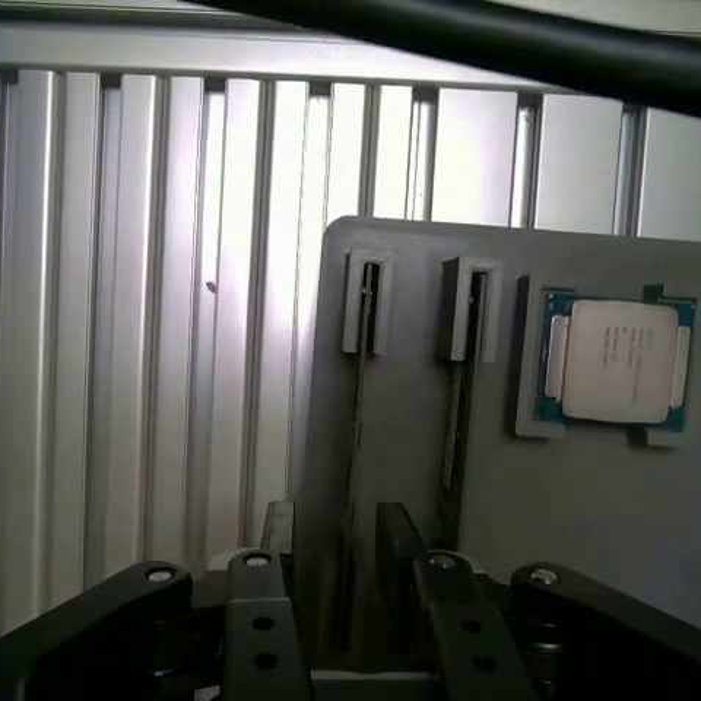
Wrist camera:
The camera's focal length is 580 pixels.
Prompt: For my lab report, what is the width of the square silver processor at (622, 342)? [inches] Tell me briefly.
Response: roughly 1.5 in

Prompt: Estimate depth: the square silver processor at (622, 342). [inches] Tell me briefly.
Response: Approximately 7.8 in.

